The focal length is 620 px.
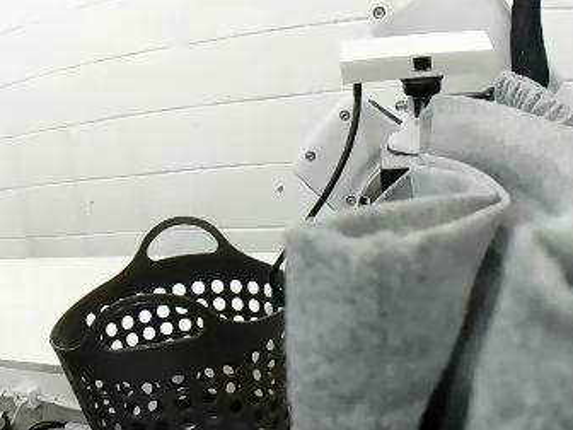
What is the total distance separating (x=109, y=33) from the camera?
6.178 ft

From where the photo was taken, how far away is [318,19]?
5.557 feet

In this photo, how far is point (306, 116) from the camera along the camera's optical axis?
174.4cm

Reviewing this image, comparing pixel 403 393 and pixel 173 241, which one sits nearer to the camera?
pixel 403 393

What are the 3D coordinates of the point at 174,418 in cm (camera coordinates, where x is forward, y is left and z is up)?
(48.0, 9.3, -16.5)

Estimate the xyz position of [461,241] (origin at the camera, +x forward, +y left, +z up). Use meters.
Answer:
(0.064, -0.019, -0.003)

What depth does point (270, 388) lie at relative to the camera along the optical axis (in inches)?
20.88

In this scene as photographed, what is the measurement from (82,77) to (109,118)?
177 millimetres

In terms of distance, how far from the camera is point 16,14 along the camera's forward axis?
1.980 metres

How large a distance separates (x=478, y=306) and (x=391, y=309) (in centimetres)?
1.0

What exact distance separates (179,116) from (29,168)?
2.116 ft

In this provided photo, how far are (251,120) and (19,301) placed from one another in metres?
0.850

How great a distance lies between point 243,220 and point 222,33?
56.5 cm

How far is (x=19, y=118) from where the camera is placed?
2060 mm

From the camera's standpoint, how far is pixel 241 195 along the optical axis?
183.6 centimetres

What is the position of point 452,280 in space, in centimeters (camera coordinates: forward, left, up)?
(6.4, -1.8, -0.7)

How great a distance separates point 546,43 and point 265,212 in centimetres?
93.6

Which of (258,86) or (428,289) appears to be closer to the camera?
(428,289)

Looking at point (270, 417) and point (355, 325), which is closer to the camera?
point (355, 325)

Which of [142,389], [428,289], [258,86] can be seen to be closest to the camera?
[428,289]

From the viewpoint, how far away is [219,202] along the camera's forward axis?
1864mm

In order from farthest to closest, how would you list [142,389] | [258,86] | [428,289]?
[258,86] > [142,389] > [428,289]

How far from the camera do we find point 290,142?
1770 millimetres
